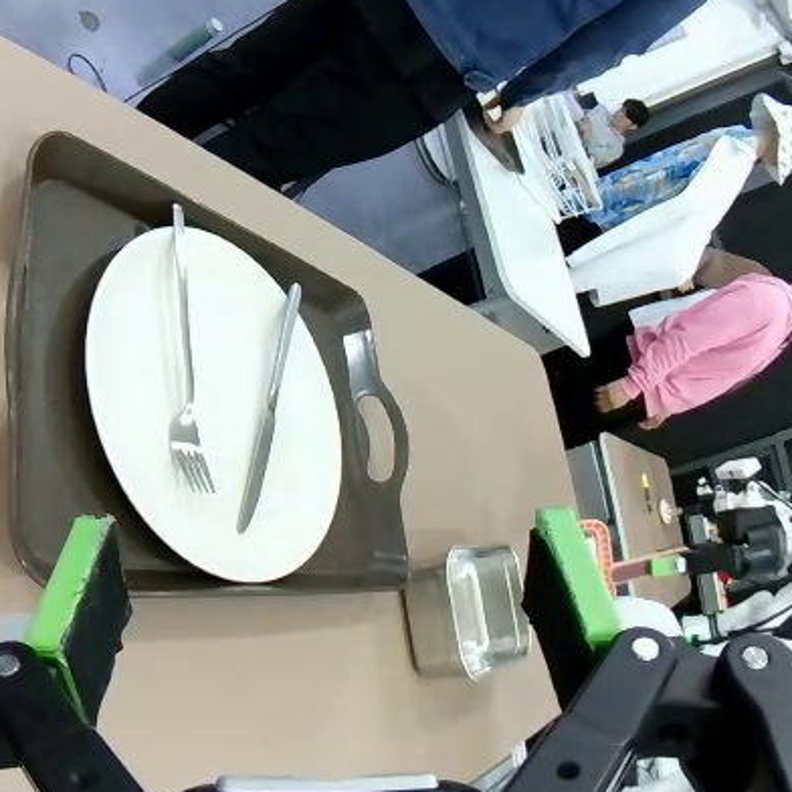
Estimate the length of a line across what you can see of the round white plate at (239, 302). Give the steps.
True size ≈ 24.9 cm
Opposite edges: (145, 235), (282, 576)
Size in the image = √((282 - 145)² + (576 - 235)²) = 367 px
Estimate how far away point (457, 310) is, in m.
0.985
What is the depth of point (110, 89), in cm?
201.5
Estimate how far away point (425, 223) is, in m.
3.291
